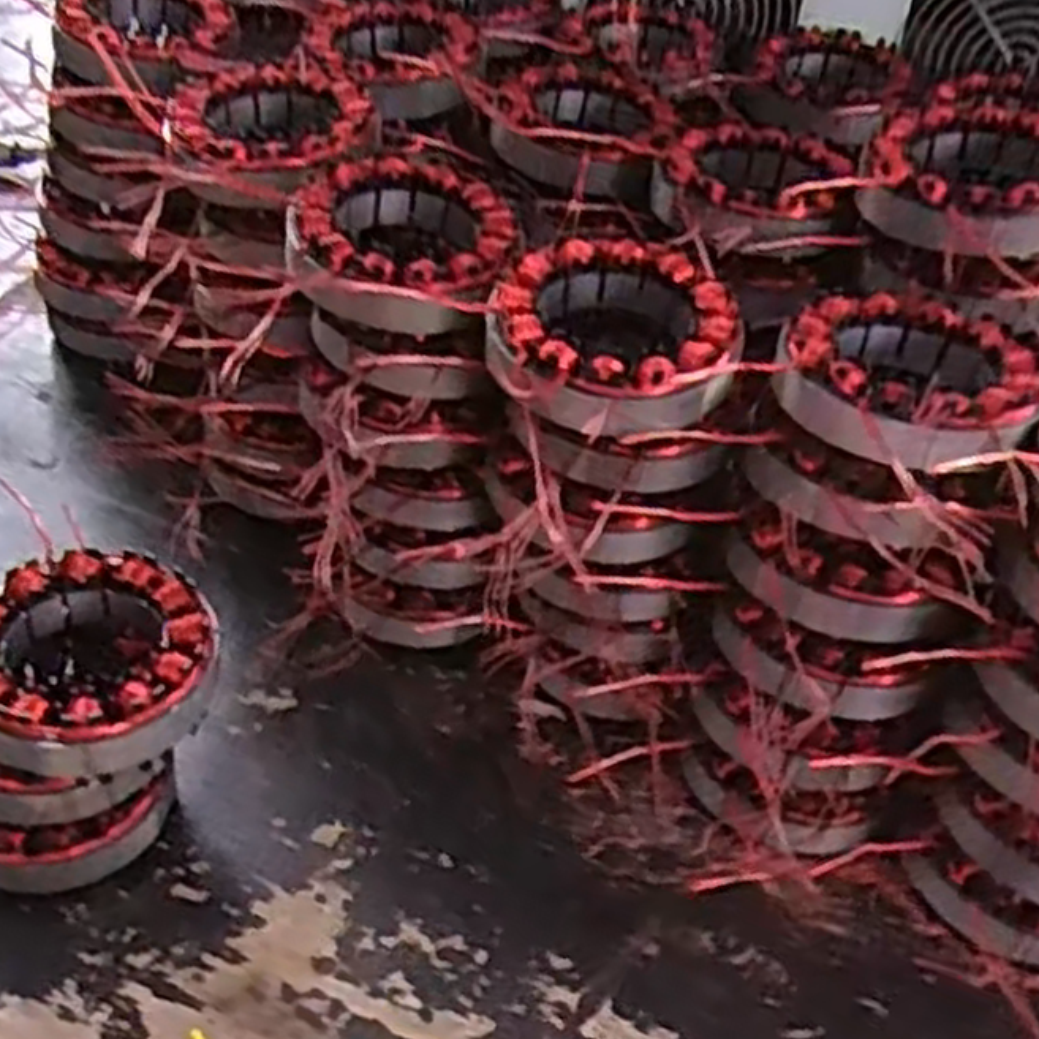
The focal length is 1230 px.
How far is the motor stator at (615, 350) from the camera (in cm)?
43.4
